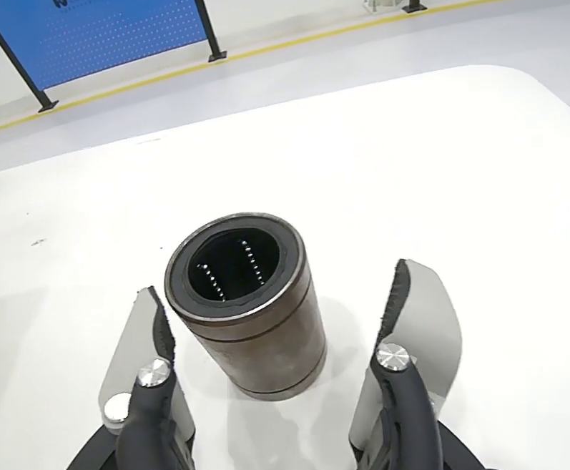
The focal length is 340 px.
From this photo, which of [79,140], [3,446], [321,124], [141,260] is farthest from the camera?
[79,140]

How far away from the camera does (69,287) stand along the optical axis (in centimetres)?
24.2

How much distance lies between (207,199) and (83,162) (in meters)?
0.18

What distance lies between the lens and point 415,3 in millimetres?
2434

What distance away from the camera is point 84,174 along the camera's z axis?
0.35 metres

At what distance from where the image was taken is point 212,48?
2585 millimetres

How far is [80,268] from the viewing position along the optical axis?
0.834 feet

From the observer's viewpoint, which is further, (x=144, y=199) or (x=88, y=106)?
(x=88, y=106)

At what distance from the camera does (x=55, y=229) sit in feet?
0.97

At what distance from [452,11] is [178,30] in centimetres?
185.2

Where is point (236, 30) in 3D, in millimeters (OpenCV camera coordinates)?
(-359, -1407, 2566)

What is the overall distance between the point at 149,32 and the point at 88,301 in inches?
111.88

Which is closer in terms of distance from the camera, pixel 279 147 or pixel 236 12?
pixel 279 147

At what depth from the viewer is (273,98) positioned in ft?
6.42

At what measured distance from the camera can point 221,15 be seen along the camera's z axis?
2.50 metres

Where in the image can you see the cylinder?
[244, 309]

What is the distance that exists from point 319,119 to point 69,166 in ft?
0.84

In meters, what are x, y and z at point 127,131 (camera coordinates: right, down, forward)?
(-0.924, -0.579, 2.094)
